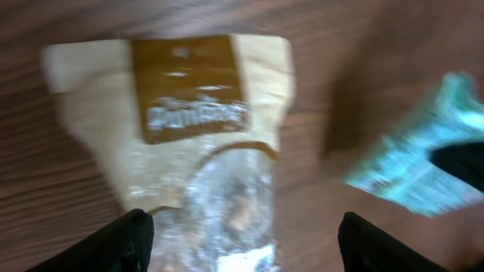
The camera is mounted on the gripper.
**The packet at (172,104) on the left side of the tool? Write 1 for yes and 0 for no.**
1

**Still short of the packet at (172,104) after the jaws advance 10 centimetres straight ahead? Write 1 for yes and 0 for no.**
0

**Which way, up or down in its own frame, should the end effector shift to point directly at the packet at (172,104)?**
up

